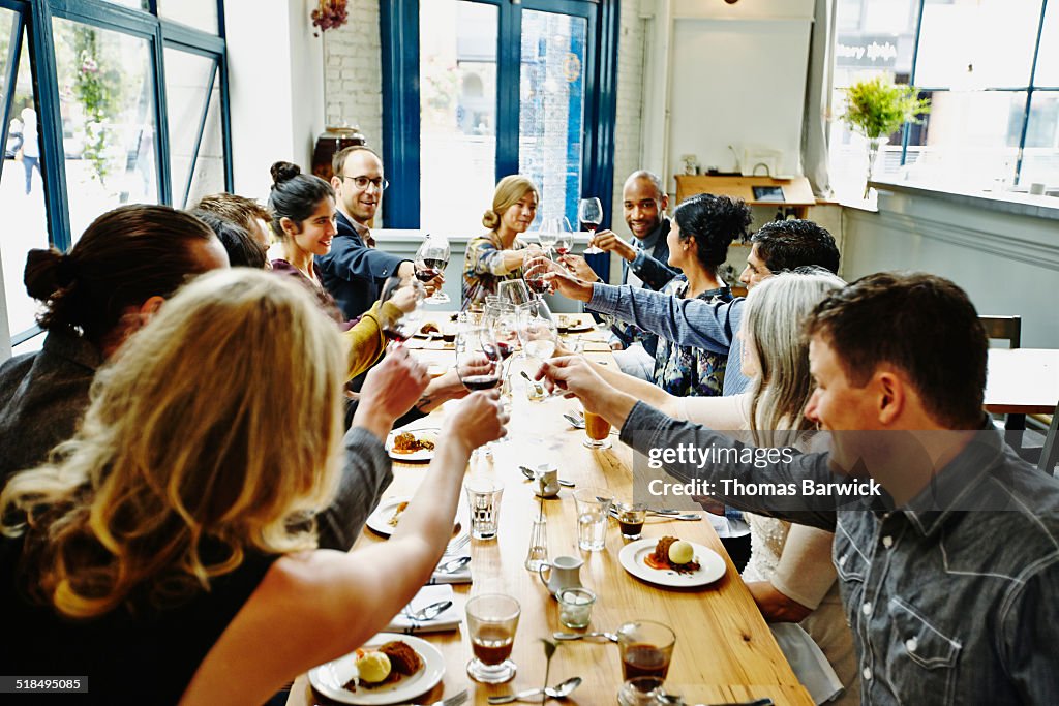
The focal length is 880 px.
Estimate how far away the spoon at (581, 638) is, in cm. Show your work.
Edge pixels: (552, 637), (618, 637)
True size parallel to the image plane: about 11.1 cm
Apparent size = 618 - 552 = 66 px
Depth = focal length * true size / apparent size = 880 * 11.1 / 66 = 148.0 cm
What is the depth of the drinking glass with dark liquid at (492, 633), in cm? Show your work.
Edge pixels: (493, 592), (493, 685)
True size parallel to the image plane: about 14.3 cm
Apparent size = 685 - 592 = 93 px
Depth = focal length * true size / apparent size = 880 * 14.3 / 93 = 135.3 cm
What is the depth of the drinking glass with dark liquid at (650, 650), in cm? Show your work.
Edge pixels: (646, 620), (646, 679)
True size parallel to the image plane: about 8.7 cm
Apparent size = 679 - 620 = 59 px
Depth = focal length * true size / apparent size = 880 * 8.7 / 59 = 129.8 cm
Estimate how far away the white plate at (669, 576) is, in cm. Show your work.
Edge pixels: (617, 557), (726, 571)
True size parallel to the image plane: about 21.5 cm
Apparent size = sqrt((726 - 617)^2 + (571 - 557)^2) = 110 px
Depth = focal length * true size / apparent size = 880 * 21.5 / 110 = 172.0 cm
